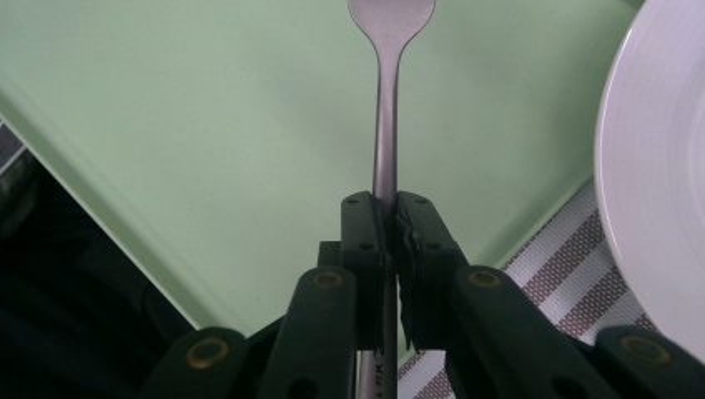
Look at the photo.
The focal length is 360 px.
**how much deeper in the frame is point (187, 83) than point (644, 235)
Measure in inches. Tell me briefly.**
About 2.9 inches.

**Depth estimate for point (679, 230), please. Measure in inches. Tell me briefly.**
Point (679, 230) sits about 5.5 inches away.

**distance from camera to point (35, 293) in inches? Tell me briefly.**
It's about 11.2 inches away.

**Tell me: point (278, 173) or point (640, 210), which is nearer the camera? Tell me briefly.**
Point (640, 210), it seems.

**Using depth, how far is point (640, 210) from point (679, 230) in inches? Tell me briefly.**
Somewhere around 0.7 inches.

**Distance of point (511, 218) from the lens in inches? Tell me briefly.**
The depth is 6.9 inches.

**If you measured straight from point (187, 83) to point (644, 235) with a ruler, what would you get in inches? Tell me briefly.**
~9.3 inches

